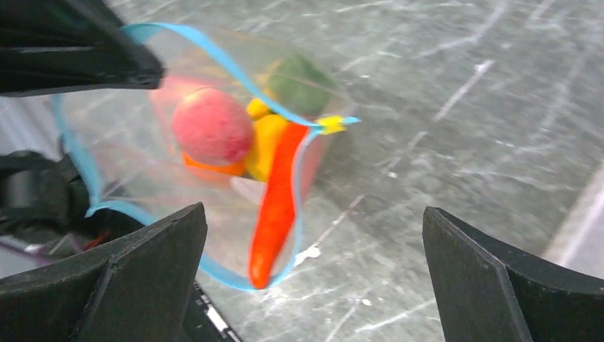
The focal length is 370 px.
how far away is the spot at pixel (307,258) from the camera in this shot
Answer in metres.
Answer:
0.429 metres
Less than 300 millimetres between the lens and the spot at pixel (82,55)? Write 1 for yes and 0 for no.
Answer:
1
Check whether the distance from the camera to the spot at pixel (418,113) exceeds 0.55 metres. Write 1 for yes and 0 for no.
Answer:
0
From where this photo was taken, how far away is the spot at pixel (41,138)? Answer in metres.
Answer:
0.574 metres
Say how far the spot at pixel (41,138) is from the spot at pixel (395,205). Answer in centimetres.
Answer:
52.0 centimetres
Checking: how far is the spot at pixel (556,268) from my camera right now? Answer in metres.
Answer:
0.079 metres
